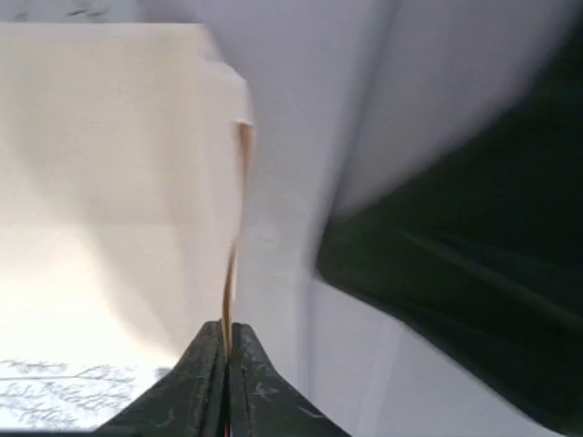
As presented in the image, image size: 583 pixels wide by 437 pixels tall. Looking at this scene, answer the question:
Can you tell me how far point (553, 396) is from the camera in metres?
0.12

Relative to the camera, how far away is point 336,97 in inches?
10.71

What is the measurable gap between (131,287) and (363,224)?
6.16 inches

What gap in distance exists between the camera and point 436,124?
0.959 feet

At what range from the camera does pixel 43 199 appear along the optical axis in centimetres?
24.6

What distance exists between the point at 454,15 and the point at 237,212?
0.13 meters

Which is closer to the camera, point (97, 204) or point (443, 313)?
point (443, 313)

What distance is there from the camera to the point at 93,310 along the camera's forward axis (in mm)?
271

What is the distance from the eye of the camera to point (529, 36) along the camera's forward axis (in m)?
0.29

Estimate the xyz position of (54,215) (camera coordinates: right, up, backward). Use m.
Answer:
(-0.103, 0.001, -0.250)

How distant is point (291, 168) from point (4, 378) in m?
0.17

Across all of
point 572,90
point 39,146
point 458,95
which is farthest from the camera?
point 458,95

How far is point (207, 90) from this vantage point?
25.0cm

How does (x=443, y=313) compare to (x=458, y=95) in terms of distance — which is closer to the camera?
(x=443, y=313)

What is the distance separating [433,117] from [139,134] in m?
0.14

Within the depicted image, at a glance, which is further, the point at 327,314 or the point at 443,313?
the point at 327,314

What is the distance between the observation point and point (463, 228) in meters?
0.13

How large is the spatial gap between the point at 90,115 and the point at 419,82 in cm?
14.8

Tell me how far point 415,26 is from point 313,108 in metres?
0.06

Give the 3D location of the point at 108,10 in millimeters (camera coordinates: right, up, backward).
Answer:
(-72, 81, -230)

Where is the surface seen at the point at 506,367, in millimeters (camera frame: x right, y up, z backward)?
(45, -31, -126)

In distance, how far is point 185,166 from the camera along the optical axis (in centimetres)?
25.6

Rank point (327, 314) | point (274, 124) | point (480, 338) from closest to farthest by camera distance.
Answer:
point (480, 338) → point (274, 124) → point (327, 314)
